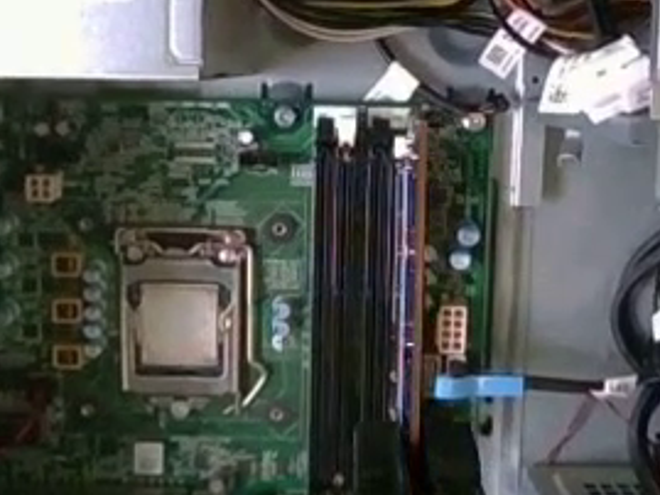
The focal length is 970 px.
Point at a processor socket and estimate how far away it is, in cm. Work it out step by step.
Pixel: (180, 273)
Edge pixels: (184, 229), (184, 395)
Size in the image = 395 - 229 = 166 px
Actual size ≈ 6.6 cm
Distance from the camera = focal length × actual size / size in the image = 970 × 6.6 / 166 = 38.6 cm
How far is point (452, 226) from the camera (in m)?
0.38
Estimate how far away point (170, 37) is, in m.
0.23
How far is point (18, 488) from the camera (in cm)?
38.7
